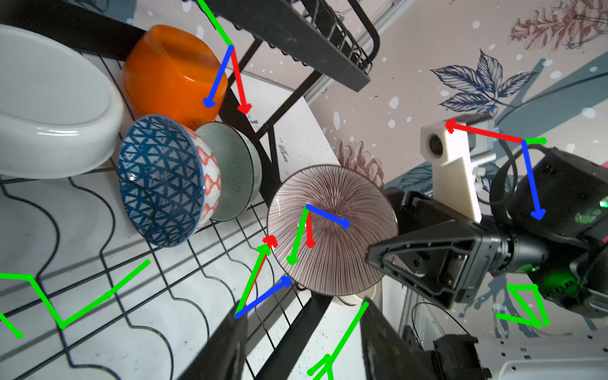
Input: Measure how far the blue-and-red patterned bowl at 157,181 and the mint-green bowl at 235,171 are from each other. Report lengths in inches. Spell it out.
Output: Three inches
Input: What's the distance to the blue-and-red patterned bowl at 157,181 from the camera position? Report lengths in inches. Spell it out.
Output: Ten inches
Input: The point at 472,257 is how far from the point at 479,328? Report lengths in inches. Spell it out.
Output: Thirty inches
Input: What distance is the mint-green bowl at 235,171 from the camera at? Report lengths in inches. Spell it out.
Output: Ten inches
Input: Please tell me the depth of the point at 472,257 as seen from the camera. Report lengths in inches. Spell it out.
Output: Six inches
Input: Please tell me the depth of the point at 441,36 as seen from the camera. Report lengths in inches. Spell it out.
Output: Twenty-four inches
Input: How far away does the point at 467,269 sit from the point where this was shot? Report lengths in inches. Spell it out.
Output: Seven inches
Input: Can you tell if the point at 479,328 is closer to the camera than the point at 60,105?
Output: No
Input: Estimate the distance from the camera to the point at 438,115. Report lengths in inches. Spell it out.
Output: Twenty-five inches
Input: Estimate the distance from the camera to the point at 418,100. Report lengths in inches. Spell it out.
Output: Twenty-six inches
